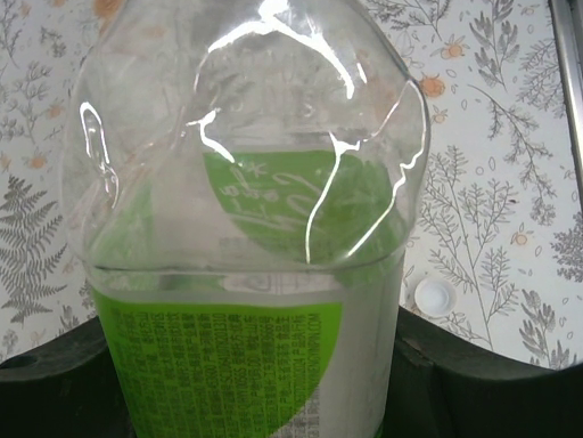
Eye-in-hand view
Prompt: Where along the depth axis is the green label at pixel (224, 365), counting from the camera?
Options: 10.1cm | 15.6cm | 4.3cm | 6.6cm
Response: 6.6cm

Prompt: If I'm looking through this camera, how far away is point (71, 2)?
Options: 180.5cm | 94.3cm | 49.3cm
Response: 49.3cm

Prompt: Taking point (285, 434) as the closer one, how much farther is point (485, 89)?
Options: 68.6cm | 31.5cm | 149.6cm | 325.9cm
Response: 31.5cm

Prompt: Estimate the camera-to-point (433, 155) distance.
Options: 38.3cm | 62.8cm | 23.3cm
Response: 38.3cm

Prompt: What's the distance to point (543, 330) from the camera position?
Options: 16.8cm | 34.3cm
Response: 34.3cm

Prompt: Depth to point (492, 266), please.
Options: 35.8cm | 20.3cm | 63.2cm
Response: 35.8cm

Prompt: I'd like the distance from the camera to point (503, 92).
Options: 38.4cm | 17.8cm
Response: 38.4cm

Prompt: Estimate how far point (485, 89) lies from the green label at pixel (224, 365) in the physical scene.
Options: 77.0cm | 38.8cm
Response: 38.8cm

